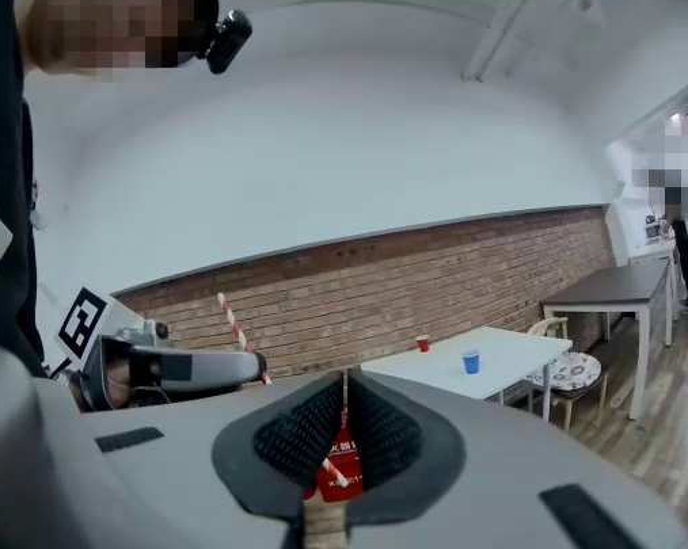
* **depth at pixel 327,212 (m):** 1.051
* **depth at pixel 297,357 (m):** 1.118
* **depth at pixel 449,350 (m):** 0.981
